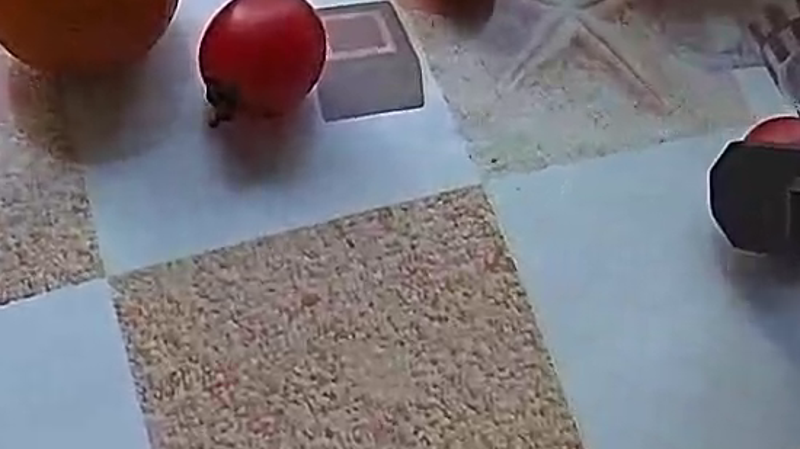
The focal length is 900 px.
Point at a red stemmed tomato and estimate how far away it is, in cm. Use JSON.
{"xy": [265, 41], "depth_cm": 13.9}
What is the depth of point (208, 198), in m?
0.15
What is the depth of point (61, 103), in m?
0.15
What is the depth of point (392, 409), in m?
0.14
